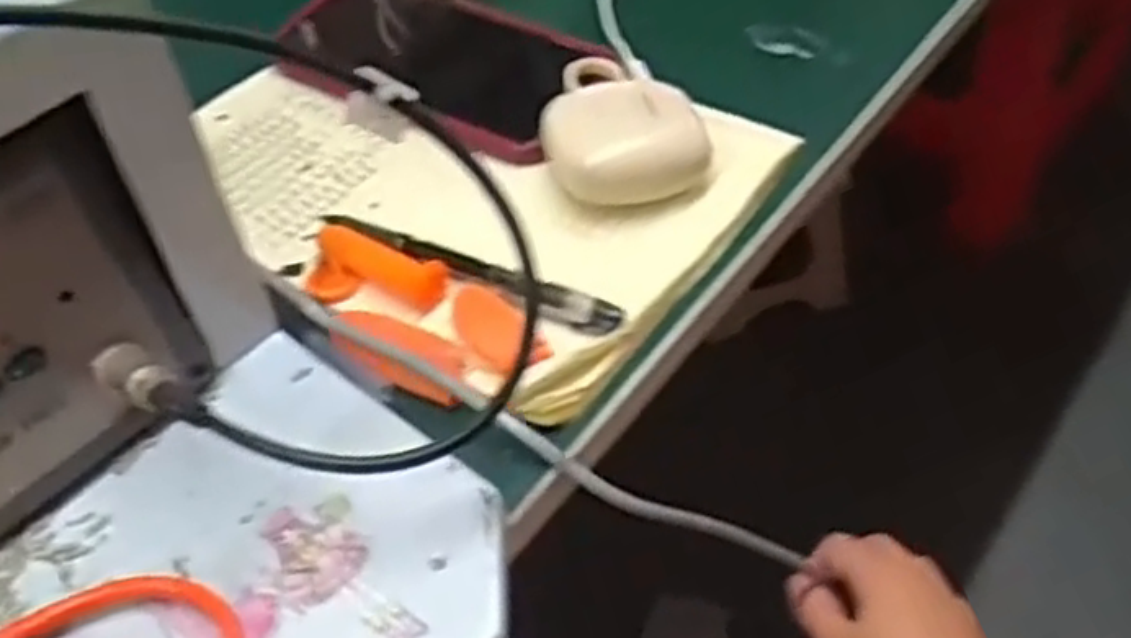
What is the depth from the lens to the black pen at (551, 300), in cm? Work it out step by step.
Edge pixels: (321, 218), (619, 325)
Actual size parallel to the image plane ≈ 12.5 cm
Size in the image = √((619 − 321)² + (325 − 218)²) = 317 px
Focal length ≈ 1100 px
Distance from the camera = focal length × actual size / size in the image = 1100 × 12.5 / 317 = 43.4 cm
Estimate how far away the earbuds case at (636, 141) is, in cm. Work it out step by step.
Edge pixels: (539, 133), (709, 134)
Actual size parallel to the image plane ≈ 7.3 cm
Size in the image = √((709 − 539)² + (134 − 133)²) = 170 px
Distance from the camera = focal length × actual size / size in the image = 1100 × 7.3 / 170 = 47.2 cm
